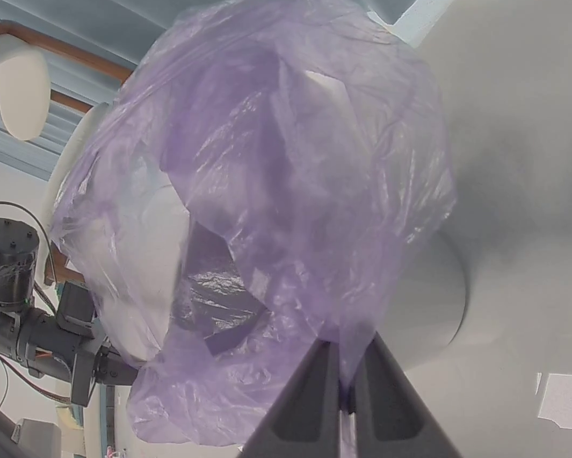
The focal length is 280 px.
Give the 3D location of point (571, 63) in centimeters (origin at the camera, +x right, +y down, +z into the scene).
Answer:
(31.4, -18.2, 17.0)

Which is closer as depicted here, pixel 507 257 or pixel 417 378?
pixel 507 257

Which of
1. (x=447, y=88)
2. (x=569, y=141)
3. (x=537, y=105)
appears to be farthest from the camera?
(x=447, y=88)

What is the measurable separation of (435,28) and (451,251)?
0.391 meters

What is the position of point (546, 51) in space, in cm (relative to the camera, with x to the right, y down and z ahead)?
(30.8, -21.2, 19.7)

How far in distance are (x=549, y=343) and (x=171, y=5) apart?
837mm

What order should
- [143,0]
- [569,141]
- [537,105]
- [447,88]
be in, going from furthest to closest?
[143,0]
[447,88]
[537,105]
[569,141]

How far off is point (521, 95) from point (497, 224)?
0.164 metres

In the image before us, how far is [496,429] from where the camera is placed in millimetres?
188

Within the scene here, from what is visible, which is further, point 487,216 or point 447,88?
point 447,88

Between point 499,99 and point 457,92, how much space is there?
0.069 metres

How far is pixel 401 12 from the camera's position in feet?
1.275

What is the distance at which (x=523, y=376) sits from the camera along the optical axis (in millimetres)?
183

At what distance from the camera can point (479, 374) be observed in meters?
0.222

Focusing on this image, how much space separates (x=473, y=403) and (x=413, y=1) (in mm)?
627

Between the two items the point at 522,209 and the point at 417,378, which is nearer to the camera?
the point at 522,209

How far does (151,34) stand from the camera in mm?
620

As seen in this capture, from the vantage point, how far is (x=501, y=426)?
184 millimetres

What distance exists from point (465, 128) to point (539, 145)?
0.102 meters

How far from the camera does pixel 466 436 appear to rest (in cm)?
21.0

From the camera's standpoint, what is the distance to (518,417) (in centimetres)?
17.3

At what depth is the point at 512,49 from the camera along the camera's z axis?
0.785 feet

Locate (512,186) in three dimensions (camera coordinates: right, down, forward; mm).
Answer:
(241, -41, 232)
